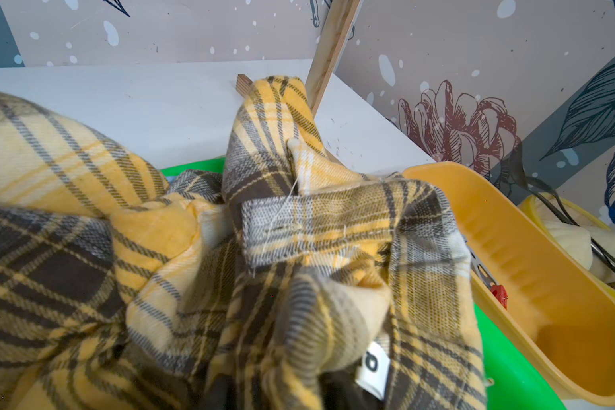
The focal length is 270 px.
[request] Measure the sideways offset of the orange tray at (564,323) from the jaws. [mm]
[reply] 323 mm to the right.
[request] Along the approach axis only, how far from the fingertips to the orange tray at (564,323) (mm)?
[reply] Around 161 mm.
